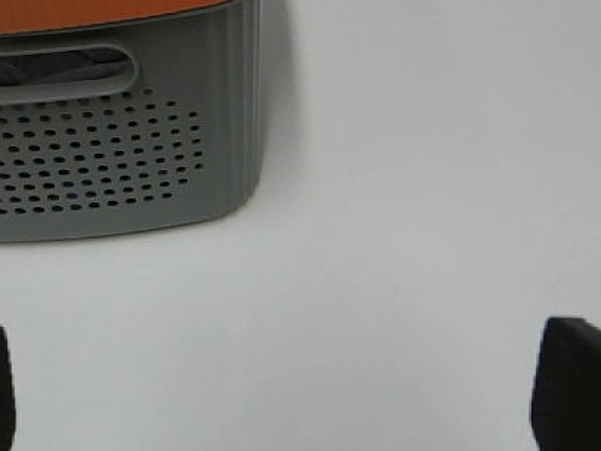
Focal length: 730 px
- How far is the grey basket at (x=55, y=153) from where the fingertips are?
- Approximately 284 millimeters
